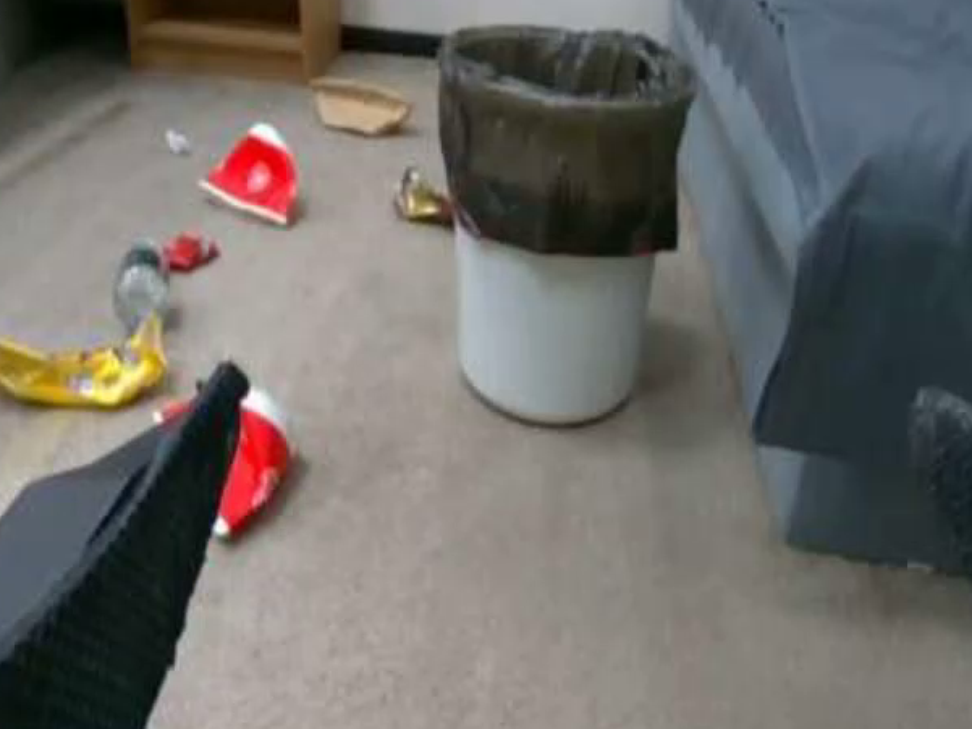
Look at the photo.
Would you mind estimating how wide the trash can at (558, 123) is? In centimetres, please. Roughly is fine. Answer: roughly 21 centimetres
